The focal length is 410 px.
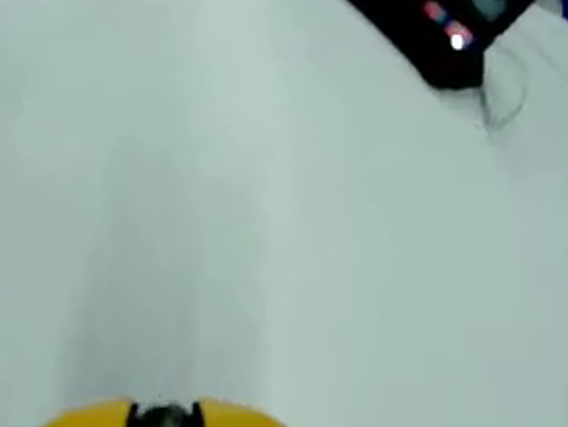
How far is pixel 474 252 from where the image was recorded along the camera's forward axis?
250 mm

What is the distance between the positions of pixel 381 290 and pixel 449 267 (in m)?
0.053

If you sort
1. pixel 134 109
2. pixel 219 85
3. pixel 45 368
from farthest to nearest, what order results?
1. pixel 219 85
2. pixel 134 109
3. pixel 45 368

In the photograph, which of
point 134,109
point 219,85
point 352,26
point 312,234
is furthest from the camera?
point 352,26

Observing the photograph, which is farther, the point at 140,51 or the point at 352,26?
the point at 352,26

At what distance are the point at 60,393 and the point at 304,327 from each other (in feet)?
0.414

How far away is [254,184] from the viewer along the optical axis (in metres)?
0.241

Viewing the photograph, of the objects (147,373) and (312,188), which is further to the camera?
(312,188)

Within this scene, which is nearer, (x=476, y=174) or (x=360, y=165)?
(x=360, y=165)

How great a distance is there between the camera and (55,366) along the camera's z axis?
165mm

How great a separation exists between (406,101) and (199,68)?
0.165 m

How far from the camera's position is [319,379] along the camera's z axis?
0.192 metres

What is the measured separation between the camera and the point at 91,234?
0.204m

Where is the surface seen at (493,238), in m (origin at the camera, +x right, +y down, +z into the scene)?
(0.151, 0.017, 0.260)

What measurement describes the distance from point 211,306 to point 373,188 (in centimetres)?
12.7

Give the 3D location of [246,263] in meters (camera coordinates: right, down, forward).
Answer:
(-0.020, 0.027, 0.215)

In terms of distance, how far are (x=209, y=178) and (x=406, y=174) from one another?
0.134 metres

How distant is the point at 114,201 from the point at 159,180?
0.096ft

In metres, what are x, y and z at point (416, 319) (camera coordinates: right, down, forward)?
(0.078, 0.059, 0.219)

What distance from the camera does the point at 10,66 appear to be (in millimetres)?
258

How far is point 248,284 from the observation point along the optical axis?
0.687 feet

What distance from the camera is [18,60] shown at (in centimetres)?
26.3

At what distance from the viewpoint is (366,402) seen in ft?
0.625
